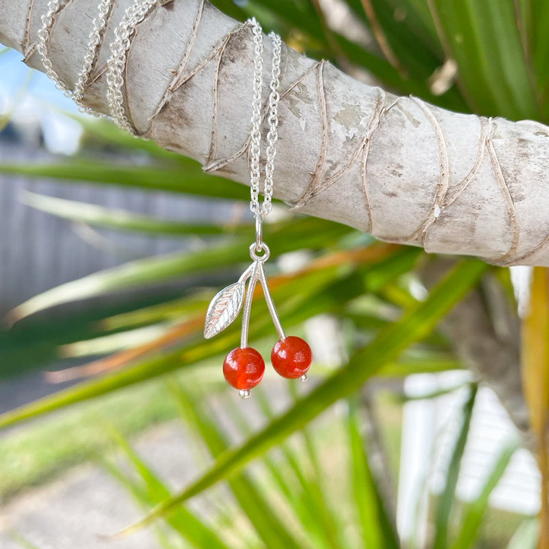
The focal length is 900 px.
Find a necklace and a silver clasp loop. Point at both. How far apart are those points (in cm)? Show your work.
Necklace: pixel (259, 252), depth ≈ 14.1 cm
Silver clasp loop: pixel (259, 232), depth ≈ 13.6 cm
Difference across the image ≈ 0.3 cm
Depth difference = 14.1 - 13.6 = 0.5 cm
Total distance = sqrt(difference across the image^2 + depth difference^2) = sqrt(0.3^2 + 0.5^2) = 0.6 cm
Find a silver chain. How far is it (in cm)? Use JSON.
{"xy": [119, 84], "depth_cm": 11.2}
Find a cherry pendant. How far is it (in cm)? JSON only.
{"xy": [243, 369], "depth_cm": 13.7}
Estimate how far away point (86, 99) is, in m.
0.12
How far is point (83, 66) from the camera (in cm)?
11.2
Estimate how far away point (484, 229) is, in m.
0.12
